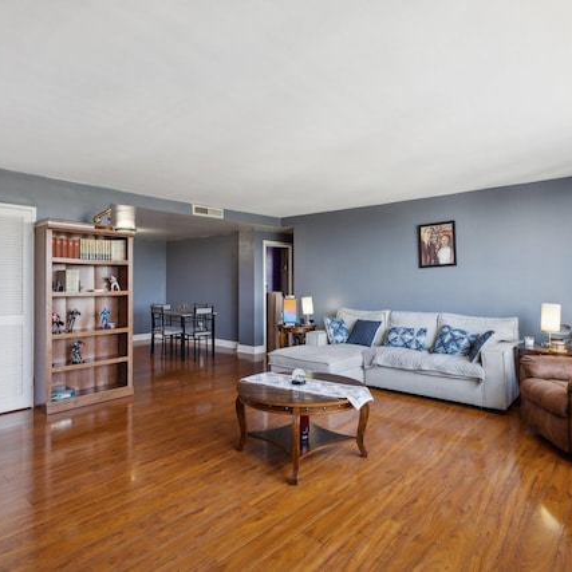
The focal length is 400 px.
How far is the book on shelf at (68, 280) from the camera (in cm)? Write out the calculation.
Opposite edges: (53, 280), (80, 280)
Real span: about 29.6 cm
Span in the image = 80 - 53 = 27 px
Distance = focal length * real span / span in the image = 400 * 29.6 / 27 = 438.5 cm
